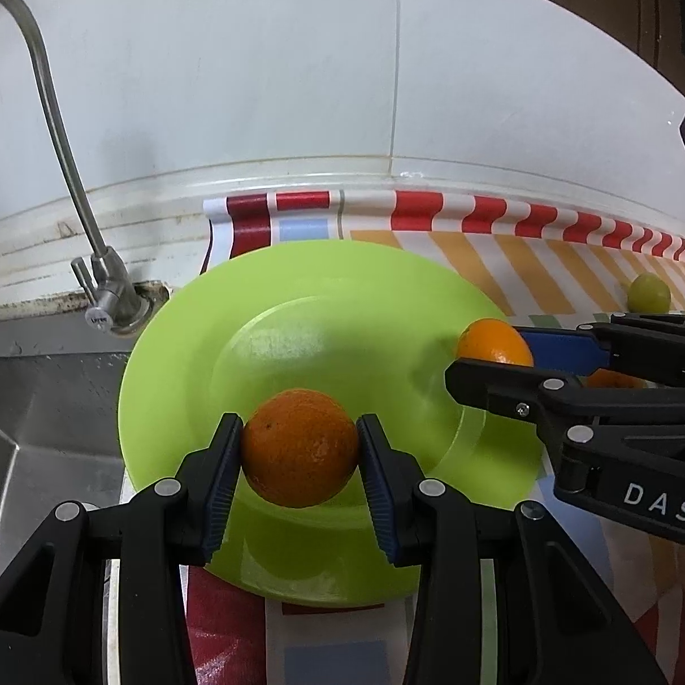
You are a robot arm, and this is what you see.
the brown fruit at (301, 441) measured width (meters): 0.038
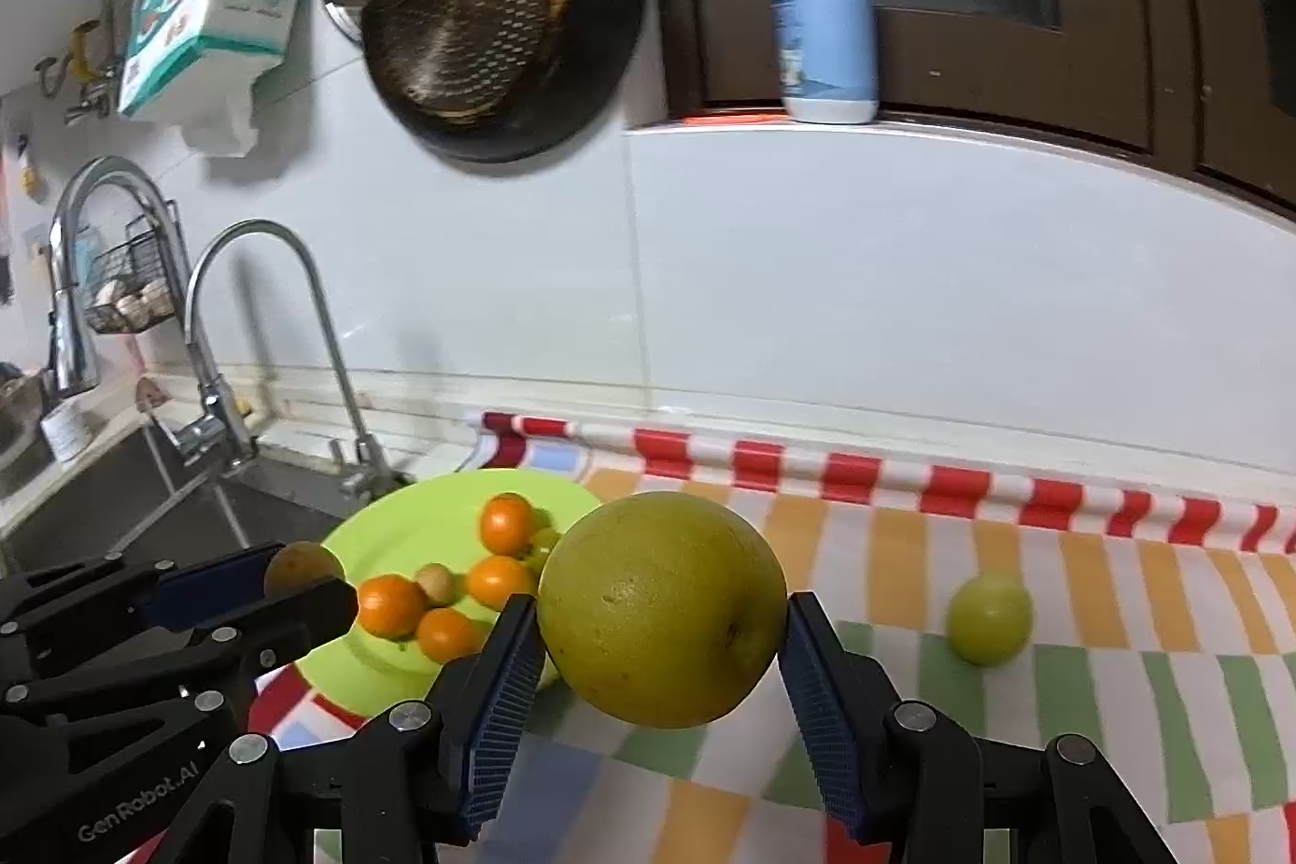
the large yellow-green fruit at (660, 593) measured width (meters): 0.048
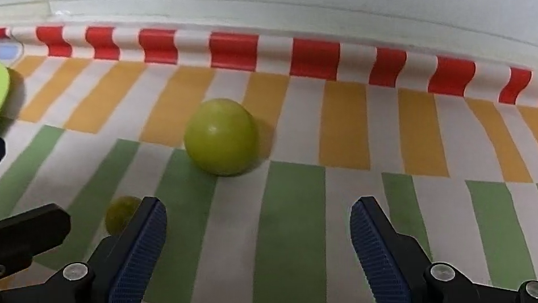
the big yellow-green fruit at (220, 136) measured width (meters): 0.048
